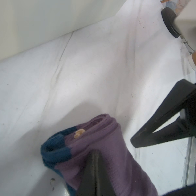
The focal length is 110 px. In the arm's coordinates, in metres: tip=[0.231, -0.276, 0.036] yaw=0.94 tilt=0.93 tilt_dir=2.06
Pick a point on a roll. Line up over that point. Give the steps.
Roll: at (92, 135)
Going straight down, the gripper lands at: (79, 154)
Error right in the picture ≈ -0.005 m, ignoring height (the point only appears right of the landing spot because of the viewpoint)
Error up in the picture ≈ 0.017 m
Picture right, in the arm's axes = (cos(yaw), sin(yaw)) = (cos(0.94), sin(0.94)) = (0.590, 0.808)
Picture up, in the arm's axes = (-sin(yaw), cos(yaw)) = (-0.808, 0.590)
Move = error right · picture right + error up · picture up = -0.005 · (0.590, 0.808) + 0.017 · (-0.808, 0.590) = (-0.017, 0.006) m
Goal = tip + move = (0.231, -0.276) + (-0.017, 0.006) = (0.214, -0.270) m
Length of the move = √((-0.017)² + 0.006²) = 0.018 m
Lined up before the move (within 0.02 m)? 0.018 < 0.02, so yes
